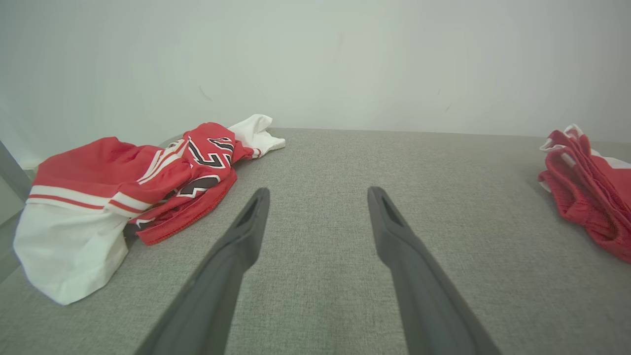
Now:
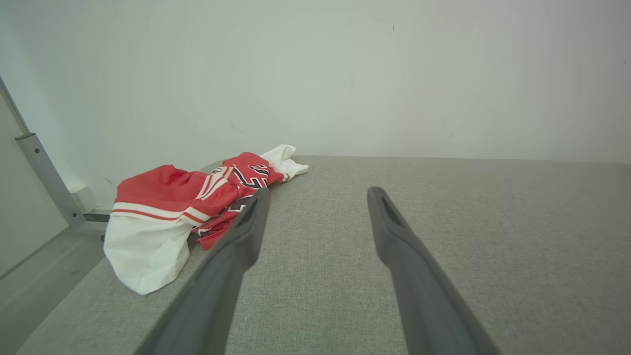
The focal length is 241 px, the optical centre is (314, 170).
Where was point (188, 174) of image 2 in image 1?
[136, 149]
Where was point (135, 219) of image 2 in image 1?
[56, 208]
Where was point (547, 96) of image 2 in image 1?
[553, 67]
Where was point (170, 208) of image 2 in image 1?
[100, 194]
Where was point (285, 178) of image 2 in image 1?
[255, 154]
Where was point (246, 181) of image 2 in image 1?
[203, 157]
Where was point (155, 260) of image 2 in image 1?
[78, 261]
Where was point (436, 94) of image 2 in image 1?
[433, 60]
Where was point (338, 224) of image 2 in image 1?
[317, 211]
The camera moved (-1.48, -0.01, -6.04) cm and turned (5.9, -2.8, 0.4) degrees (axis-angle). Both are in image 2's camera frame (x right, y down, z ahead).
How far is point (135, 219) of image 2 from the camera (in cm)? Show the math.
Same point in image 1: (56, 208)
Lens distortion: too large to triangulate
Depth by eye ~ 26.3 cm
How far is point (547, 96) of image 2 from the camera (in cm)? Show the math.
Same point in image 1: (553, 67)
Lens distortion: too large to triangulate
Depth by eye ~ 55.8 cm
